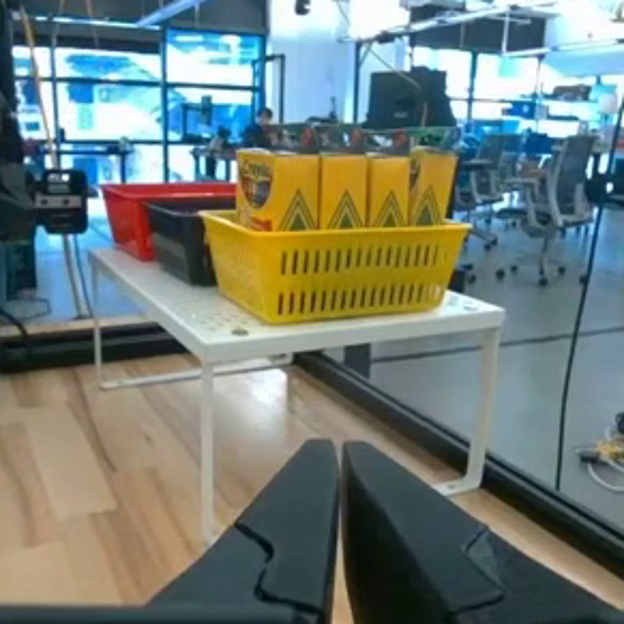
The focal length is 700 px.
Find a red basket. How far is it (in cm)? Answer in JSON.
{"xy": [127, 196], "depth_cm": 59.7}
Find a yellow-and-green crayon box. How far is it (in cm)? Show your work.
Location: (389, 168)
Edge pixels: (387, 157), (387, 226)
Apparent span = 226 - 157 = 69 px
True span ≈ 4.2 cm
Distance = focal length × true span / apparent span = 700 × 4.2 / 69 = 42.6 cm
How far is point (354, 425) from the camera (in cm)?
62.1
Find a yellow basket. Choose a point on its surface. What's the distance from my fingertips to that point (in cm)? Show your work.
Where the fingertips would meet: at (348, 466), depth ≈ 10.9 cm
Yellow basket: at (299, 275), depth ≈ 40.6 cm
Ahead = object depth - fingertip depth = 40.6 - 10.9 = 29.7 cm
Right of the fingertips ≈ 0.0 cm
Down from the fingertips ≈ -6.1 cm
Total distance = √(ahead² + right² + down²) = √(29.7² + 0.0² + (-6.1)²) = 30.3 cm
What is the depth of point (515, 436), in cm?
265.4
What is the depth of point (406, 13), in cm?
435.0
